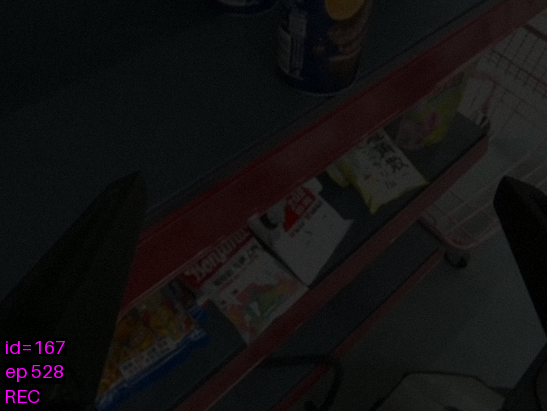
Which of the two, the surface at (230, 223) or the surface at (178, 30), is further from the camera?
The surface at (178, 30).

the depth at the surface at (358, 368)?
About 115.0 cm.

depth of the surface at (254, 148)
About 31.7 cm.

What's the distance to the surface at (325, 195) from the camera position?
About 80.3 cm.

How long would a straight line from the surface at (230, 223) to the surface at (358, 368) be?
About 96.0 cm.

